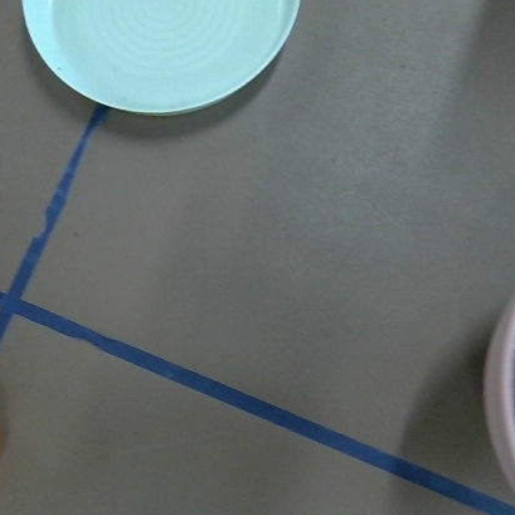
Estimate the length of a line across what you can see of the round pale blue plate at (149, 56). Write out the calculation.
Actual span ≈ 15.5 cm
Edge pixels: (42, 56), (273, 56)
Span in the image = 273 − 42 = 231 px
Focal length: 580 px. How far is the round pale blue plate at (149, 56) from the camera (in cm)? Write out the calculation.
Distance = focal length × actual span ÷ span in the image = 580 × 15.5 ÷ 231 = 38.9 cm
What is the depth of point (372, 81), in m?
0.38
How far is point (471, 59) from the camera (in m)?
0.38
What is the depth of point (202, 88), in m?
0.38
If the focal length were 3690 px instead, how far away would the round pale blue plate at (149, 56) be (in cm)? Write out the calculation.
Distance = focal length × actual span ÷ span in the image = 3690 × 15.5 ÷ 231 = 247.6 cm
